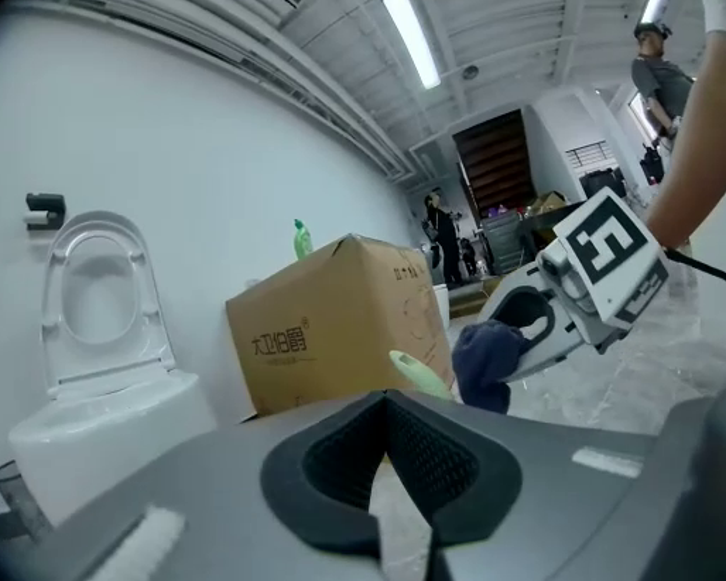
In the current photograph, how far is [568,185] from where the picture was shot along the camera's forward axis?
1.987 metres

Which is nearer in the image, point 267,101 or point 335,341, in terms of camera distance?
point 335,341

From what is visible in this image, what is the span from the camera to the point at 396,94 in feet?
6.708

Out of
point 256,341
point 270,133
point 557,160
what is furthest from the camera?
point 557,160

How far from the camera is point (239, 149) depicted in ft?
3.781

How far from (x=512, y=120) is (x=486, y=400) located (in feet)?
13.909

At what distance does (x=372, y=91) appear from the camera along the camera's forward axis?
77.52 inches

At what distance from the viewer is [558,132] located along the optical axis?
178.7cm

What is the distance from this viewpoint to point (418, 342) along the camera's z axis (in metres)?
0.622

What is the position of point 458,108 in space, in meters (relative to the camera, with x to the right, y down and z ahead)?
(1.277, -2.583, 2.257)

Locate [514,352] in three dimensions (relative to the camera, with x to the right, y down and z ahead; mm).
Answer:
(140, 59, 166)

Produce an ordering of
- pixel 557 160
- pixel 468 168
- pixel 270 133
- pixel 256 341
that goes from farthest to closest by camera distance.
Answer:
1. pixel 468 168
2. pixel 557 160
3. pixel 270 133
4. pixel 256 341

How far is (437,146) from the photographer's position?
2.912m

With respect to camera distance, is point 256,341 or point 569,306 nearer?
point 569,306

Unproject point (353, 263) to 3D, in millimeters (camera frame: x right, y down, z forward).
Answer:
(-23, -67, 528)

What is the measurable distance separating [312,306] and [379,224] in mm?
2247

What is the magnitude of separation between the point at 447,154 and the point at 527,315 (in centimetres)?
405.9

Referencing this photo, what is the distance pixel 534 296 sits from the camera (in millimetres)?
184

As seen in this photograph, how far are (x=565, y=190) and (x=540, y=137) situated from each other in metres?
0.901

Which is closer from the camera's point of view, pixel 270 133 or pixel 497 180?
pixel 270 133

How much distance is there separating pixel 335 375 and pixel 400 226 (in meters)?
3.088

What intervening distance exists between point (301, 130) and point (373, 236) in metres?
1.342

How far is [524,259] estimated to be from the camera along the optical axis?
2295 mm
